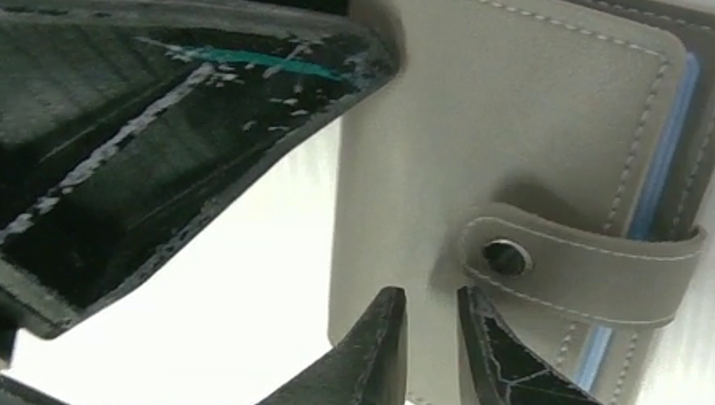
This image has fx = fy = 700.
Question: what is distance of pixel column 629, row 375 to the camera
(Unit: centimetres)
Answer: Looking through the camera, pixel column 629, row 375 is about 14.1 cm away.

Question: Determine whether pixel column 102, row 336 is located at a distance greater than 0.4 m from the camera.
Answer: nope

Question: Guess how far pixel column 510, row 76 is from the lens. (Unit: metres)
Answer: Pixel column 510, row 76 is at a depth of 0.130 m.

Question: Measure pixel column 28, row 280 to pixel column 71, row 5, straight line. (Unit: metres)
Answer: Measured in 3D, the distance from pixel column 28, row 280 to pixel column 71, row 5 is 0.049 m.

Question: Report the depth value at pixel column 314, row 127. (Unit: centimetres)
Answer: Pixel column 314, row 127 lies at roughly 14.3 cm from the camera.

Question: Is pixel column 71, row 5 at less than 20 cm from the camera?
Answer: yep

